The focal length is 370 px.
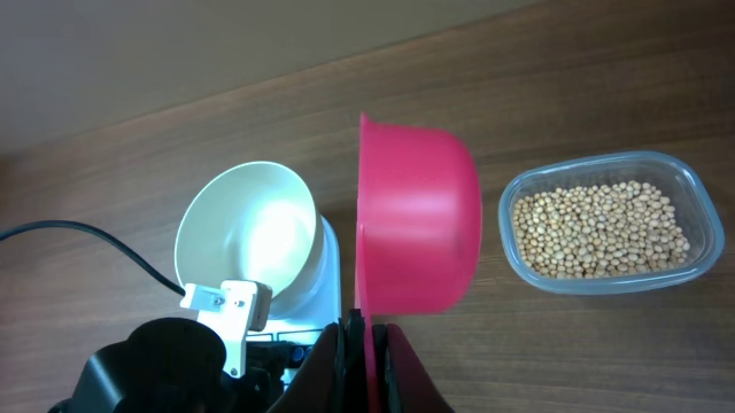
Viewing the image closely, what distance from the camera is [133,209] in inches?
23.58

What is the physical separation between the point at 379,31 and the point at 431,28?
3.01 inches

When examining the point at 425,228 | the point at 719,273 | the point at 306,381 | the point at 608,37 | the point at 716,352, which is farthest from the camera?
the point at 608,37

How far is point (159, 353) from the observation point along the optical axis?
8.40 inches

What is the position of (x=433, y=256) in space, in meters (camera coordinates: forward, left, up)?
(0.117, -0.022, -0.016)

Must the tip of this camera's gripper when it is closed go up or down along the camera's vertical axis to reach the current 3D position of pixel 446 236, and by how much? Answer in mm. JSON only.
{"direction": "up", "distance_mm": 25}

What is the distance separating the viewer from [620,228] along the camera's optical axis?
33.3cm

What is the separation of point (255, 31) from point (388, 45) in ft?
0.653

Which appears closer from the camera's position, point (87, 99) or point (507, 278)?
point (507, 278)

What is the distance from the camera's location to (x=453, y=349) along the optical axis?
37.9cm

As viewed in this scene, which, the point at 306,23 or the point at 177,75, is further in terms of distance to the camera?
the point at 177,75

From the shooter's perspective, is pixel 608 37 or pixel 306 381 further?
pixel 608 37

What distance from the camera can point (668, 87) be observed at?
41.8 centimetres

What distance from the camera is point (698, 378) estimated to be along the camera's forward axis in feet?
1.028

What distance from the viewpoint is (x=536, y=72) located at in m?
0.477

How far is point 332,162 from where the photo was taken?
51.7cm

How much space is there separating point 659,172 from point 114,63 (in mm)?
730

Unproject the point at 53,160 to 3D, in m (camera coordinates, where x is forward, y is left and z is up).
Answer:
(0.721, 0.607, 0.089)

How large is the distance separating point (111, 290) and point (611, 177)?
2.150ft

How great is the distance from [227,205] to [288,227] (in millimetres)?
78

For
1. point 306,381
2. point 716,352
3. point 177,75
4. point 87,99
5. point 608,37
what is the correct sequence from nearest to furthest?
point 306,381, point 716,352, point 608,37, point 177,75, point 87,99

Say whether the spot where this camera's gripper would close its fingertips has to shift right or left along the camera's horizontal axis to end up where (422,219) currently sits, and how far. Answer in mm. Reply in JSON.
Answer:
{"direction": "right", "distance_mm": 18}

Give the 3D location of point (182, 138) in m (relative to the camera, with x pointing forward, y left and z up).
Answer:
(0.630, 0.309, 0.115)

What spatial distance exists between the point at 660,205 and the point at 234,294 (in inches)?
15.29

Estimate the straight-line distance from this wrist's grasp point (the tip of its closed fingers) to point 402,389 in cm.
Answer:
3.3

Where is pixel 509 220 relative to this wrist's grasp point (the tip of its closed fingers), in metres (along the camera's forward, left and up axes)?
(0.248, -0.135, 0.021)

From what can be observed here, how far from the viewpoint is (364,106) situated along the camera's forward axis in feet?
1.770
